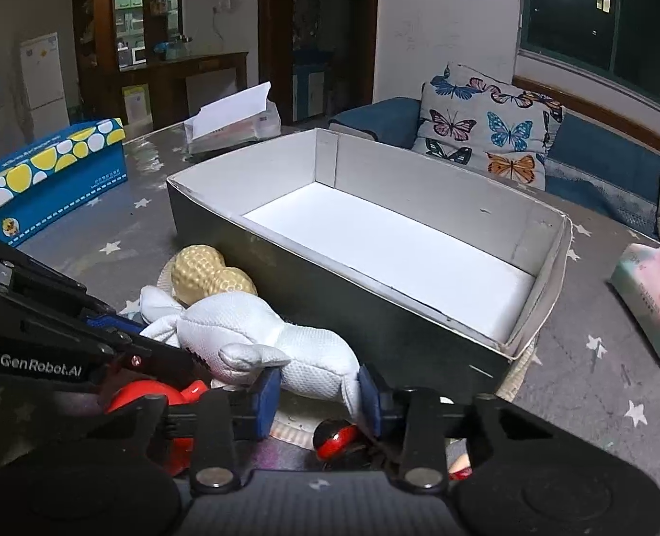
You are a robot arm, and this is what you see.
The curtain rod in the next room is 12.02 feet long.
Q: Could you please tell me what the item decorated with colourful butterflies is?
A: It is a cushion resting on the sofa.
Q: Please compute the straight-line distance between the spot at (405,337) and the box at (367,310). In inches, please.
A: 0.9
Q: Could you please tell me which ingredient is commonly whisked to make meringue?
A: Egg whites
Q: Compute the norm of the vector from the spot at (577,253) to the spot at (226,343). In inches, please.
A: 15.5
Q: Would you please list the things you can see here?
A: There is a gripper, a white soft toy, an open box, a blue patterned box, a pack of tissues, a sofa and a butterfly cushion.
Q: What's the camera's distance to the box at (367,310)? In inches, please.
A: 6.9
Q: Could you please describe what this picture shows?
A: A black robotic gripper holds a white, textured soft toy beside an open, empty box on a star-patterned table in a living room.
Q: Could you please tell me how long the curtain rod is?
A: The curtain rod is 12.02 feet long.
